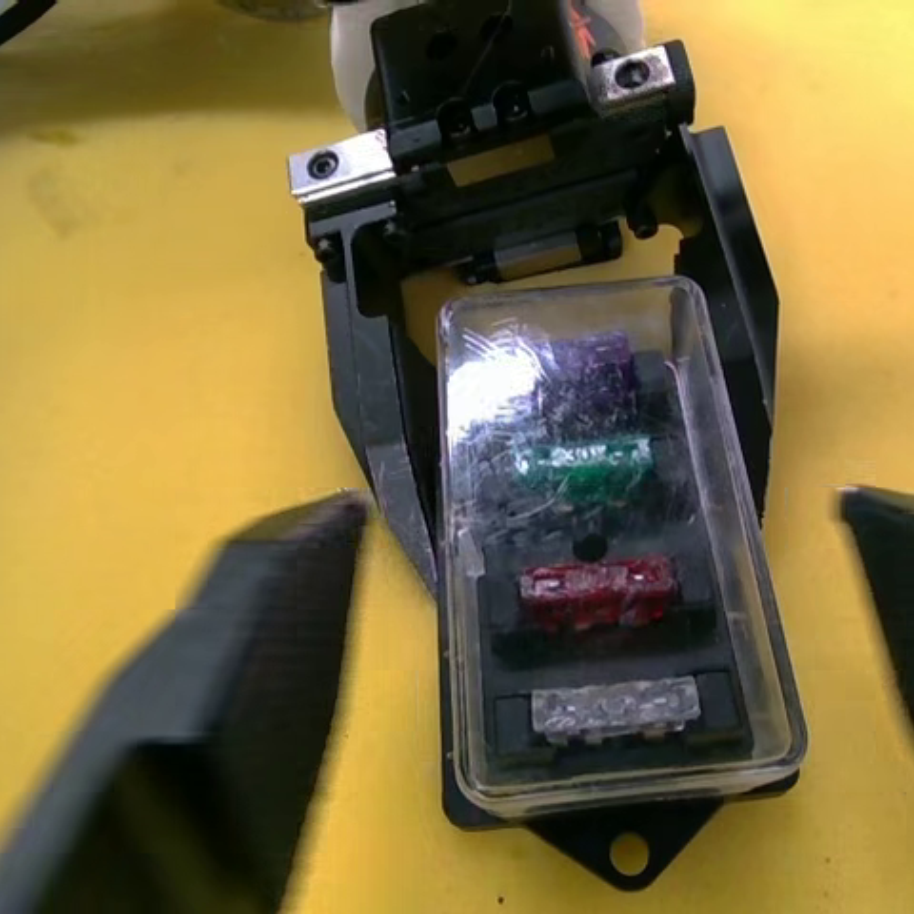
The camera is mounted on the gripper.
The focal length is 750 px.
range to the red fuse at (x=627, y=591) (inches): 4
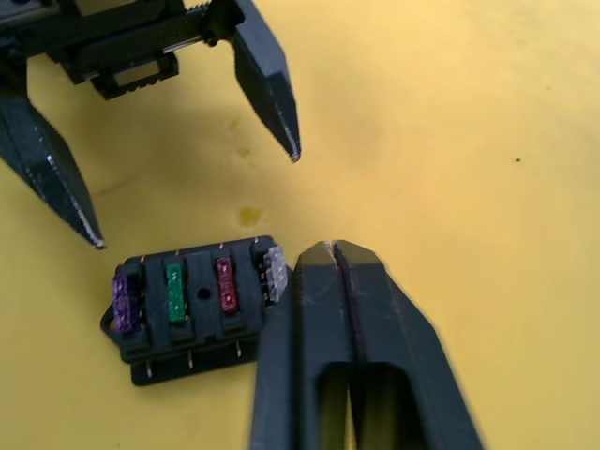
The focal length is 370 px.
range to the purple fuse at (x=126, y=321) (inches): 5
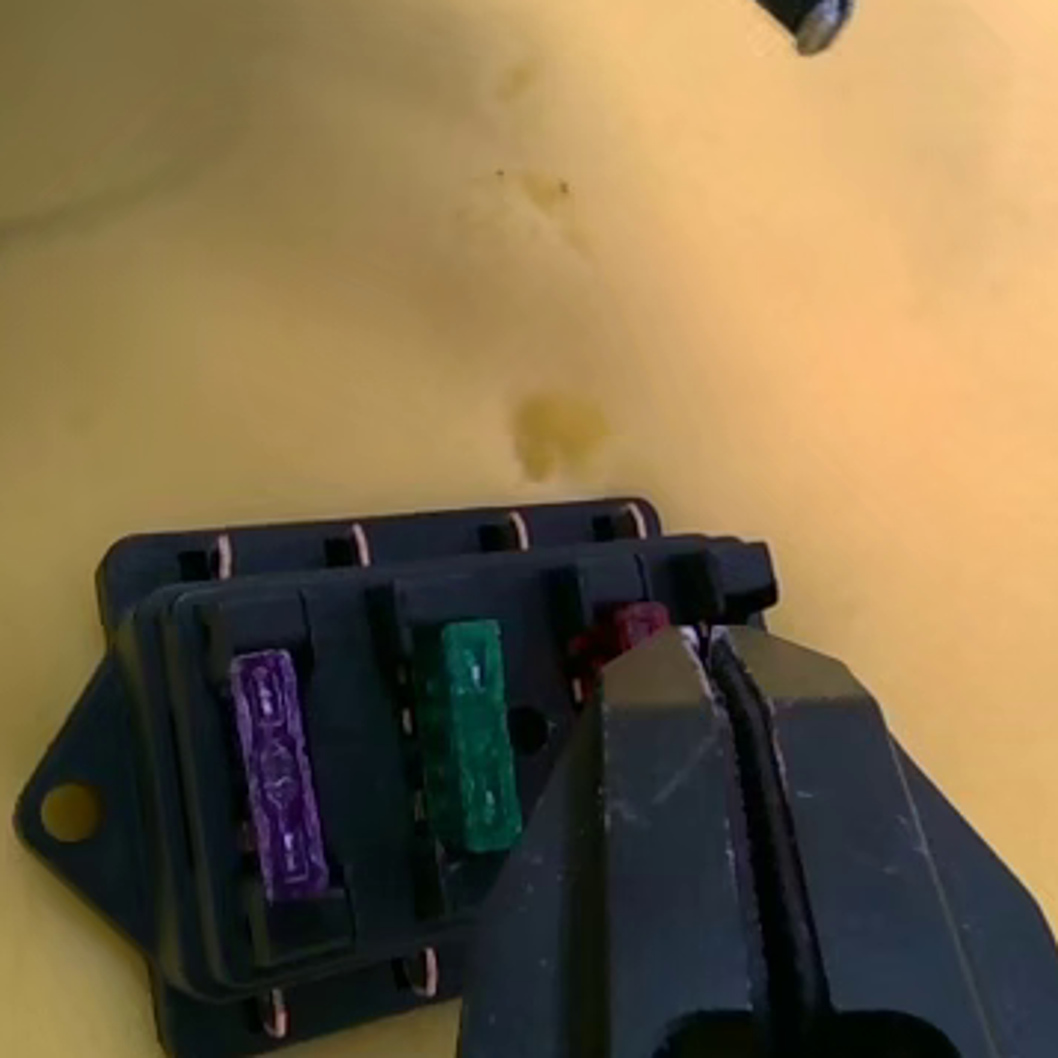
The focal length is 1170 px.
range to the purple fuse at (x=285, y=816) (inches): 4
